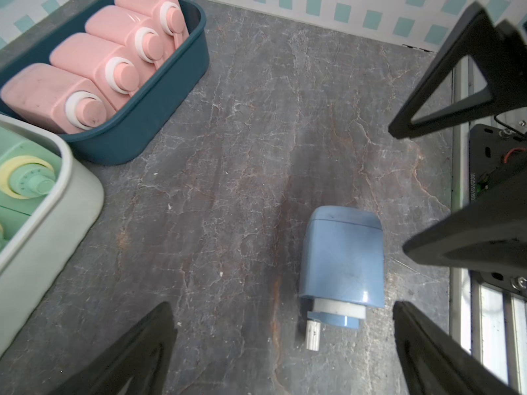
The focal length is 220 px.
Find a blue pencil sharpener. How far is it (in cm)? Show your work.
Pixel: (342, 257)
Edges: (300, 278), (383, 277)
Span in the image = √((383 - 300)² + (278 - 277)²) = 83 px
Physical span ≈ 5.5 cm
Depth = focal length × physical span / span in the image = 220 × 5.5 / 83 = 14.6 cm
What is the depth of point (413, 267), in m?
0.224
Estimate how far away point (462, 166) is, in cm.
26.9
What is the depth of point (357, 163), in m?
0.276
